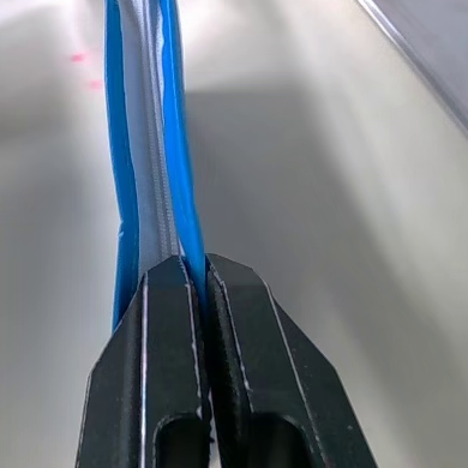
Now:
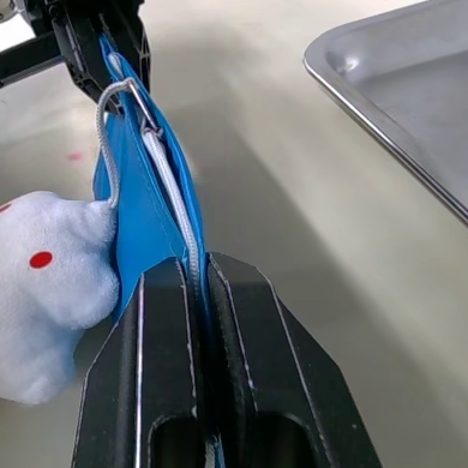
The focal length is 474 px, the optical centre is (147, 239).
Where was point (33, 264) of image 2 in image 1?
moved
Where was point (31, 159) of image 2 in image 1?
[35, 59]
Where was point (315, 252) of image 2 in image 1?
[305, 153]
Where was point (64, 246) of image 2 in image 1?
moved
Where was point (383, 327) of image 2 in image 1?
[361, 227]
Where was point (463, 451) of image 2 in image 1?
[414, 339]
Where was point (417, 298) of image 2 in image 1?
[399, 199]
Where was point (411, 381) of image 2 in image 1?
[378, 277]
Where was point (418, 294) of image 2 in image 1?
[401, 195]
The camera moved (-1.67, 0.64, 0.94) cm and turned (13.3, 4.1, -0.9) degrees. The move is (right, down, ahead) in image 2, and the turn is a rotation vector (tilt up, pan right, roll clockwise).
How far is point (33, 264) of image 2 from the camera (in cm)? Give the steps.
Match in image 1: it moved, so can't triangulate
Estimated depth ≈ 15.4 cm
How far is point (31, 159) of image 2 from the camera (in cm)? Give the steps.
Match in image 1: (35, 59)
Lens distortion: small
With the camera's turn undone = (35, 59) rotated by (-13.3, -4.1, 0.9) degrees = (8, 173)
Shift in x = 8 - 31 = -23 px
Pixels from centre = 8 - 147 = -139 px
Depth = (focal length · move right - pixels from centre · move ahead) / shift = (474 · (-1.67) - (-139) · 0.94) / (-23) = (-791.58 - (-130.66)) / (-23) = -660.92 / (-23) = 28.7 cm
